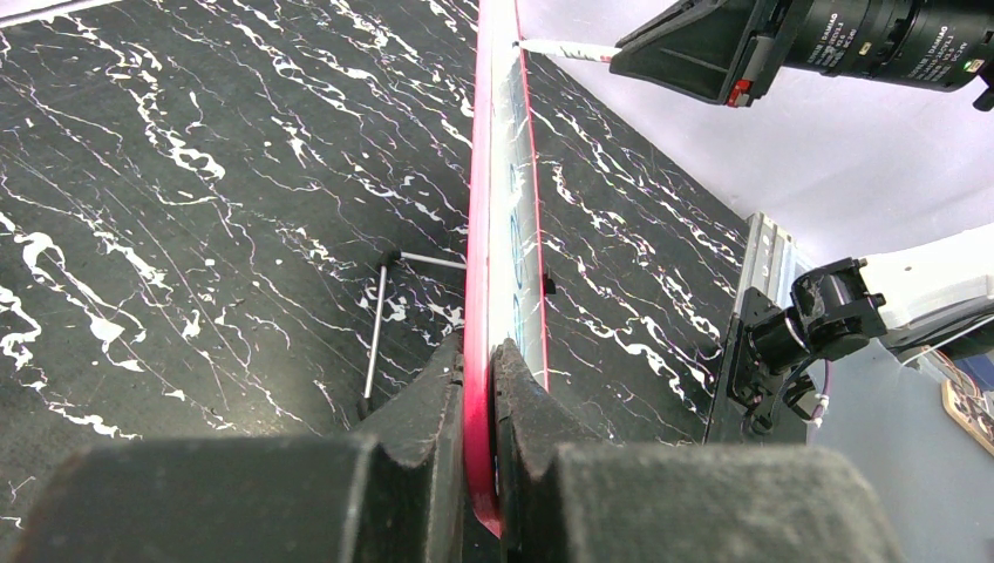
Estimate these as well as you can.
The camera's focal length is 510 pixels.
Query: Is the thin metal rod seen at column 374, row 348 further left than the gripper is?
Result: Yep.
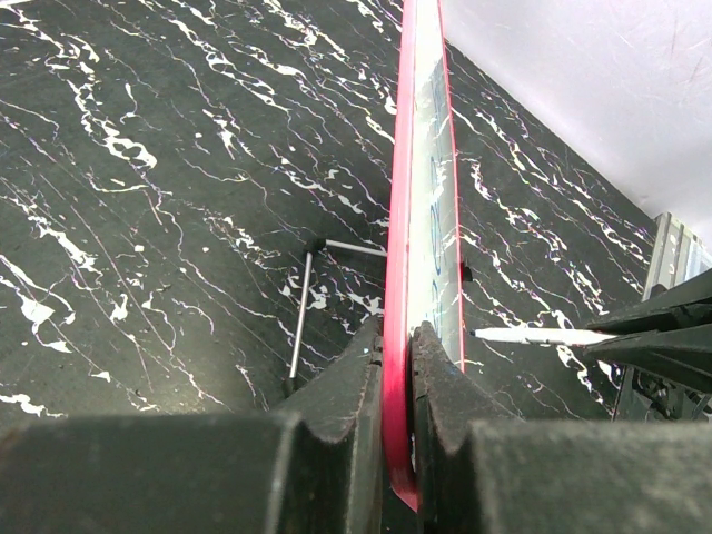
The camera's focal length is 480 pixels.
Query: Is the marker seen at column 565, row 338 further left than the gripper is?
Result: Nope.
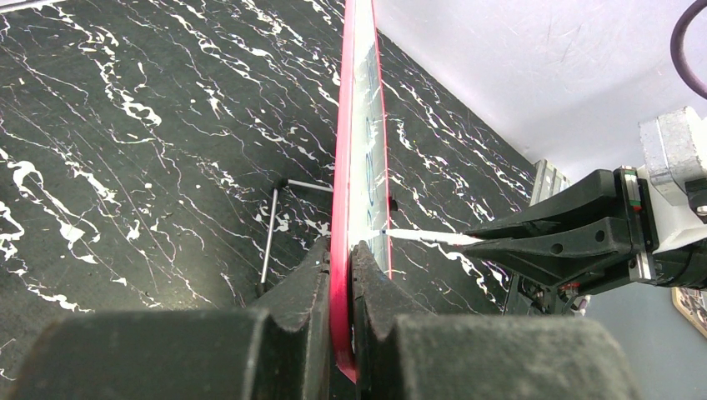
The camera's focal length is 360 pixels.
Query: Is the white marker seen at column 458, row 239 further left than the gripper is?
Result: Nope.
